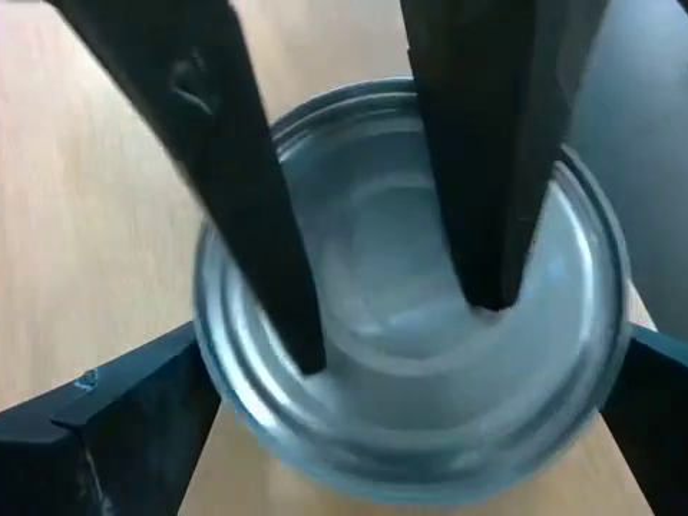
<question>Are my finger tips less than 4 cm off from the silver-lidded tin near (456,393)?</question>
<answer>Yes</answer>
